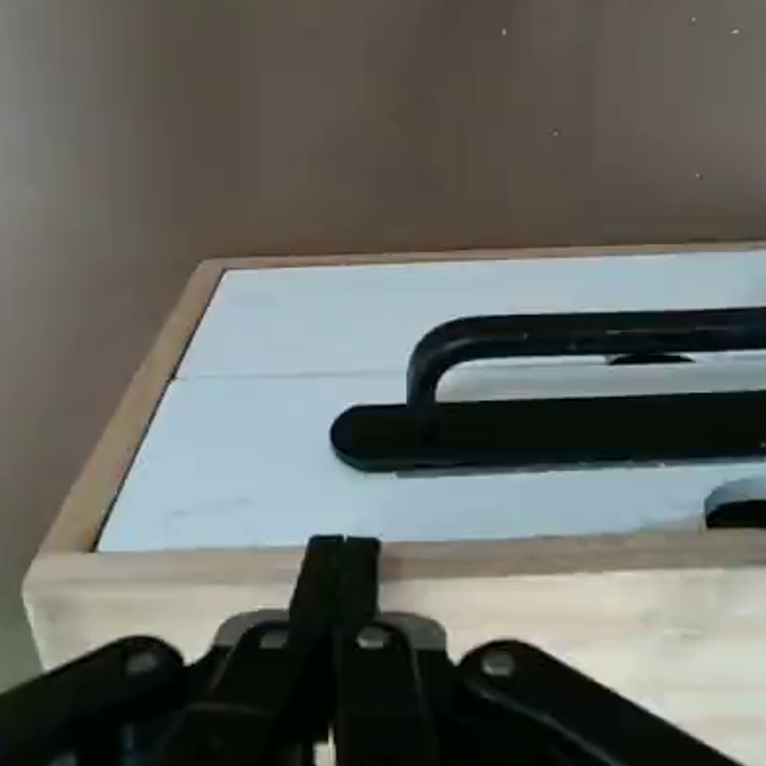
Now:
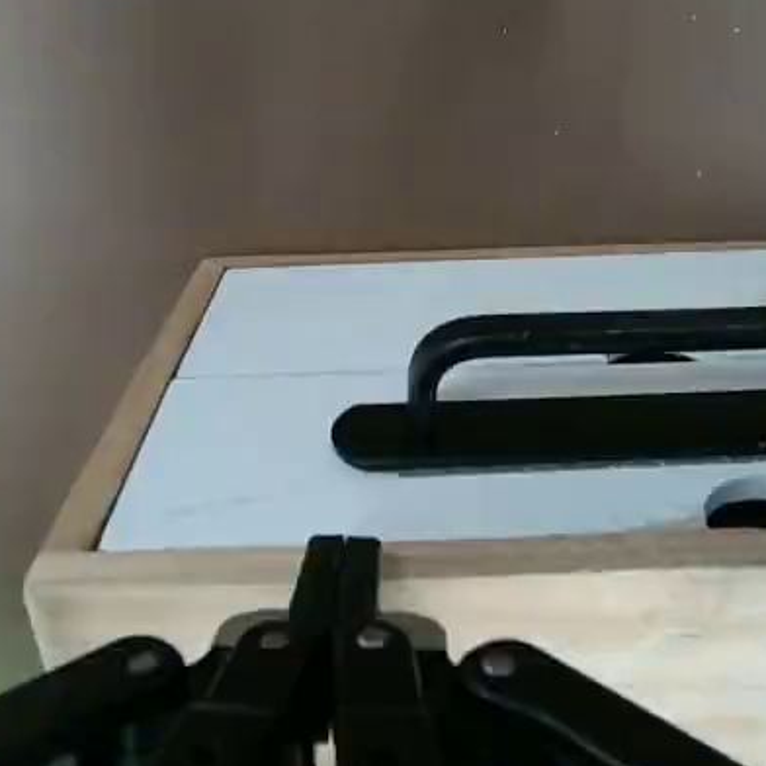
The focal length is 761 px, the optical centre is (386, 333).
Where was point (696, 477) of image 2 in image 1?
[695, 478]
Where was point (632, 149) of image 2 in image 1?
[626, 151]
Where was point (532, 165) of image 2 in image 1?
[527, 166]
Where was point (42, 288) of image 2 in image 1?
[38, 290]
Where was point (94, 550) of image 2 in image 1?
[93, 551]
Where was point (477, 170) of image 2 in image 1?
[472, 172]
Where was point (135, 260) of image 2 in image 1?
[132, 263]
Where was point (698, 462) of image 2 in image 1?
[698, 462]
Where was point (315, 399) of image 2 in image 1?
[314, 400]
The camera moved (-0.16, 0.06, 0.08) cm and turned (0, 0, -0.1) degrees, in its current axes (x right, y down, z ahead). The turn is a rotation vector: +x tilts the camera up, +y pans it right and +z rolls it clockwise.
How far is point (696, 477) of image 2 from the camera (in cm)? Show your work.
Match in image 1: (695, 478)
Lens distortion: small
With the camera's turn undone = (695, 478) rotated by (0, 0, 0.1) degrees = (695, 479)
Disparity in y = 479 - 477 = 2 px, too small to triangulate
Depth ≈ 18.4 cm
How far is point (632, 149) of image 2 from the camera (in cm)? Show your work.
Match in image 1: (626, 151)
Lens distortion: small
With the camera's turn undone = (626, 151) rotated by (0, 0, 0.1) degrees = (626, 151)
Disparity in x = 626 - 632 = -6 px, too small to triangulate
Depth ≈ 32.8 cm
